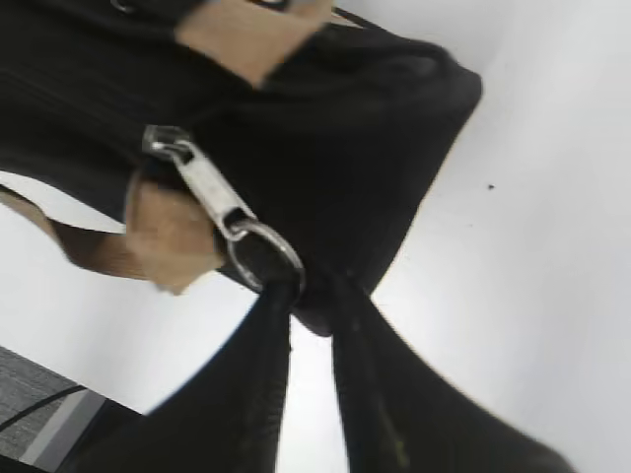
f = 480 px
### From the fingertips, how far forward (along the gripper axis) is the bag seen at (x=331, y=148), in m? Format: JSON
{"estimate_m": 0.157}

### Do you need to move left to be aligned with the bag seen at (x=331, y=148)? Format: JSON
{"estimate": false}

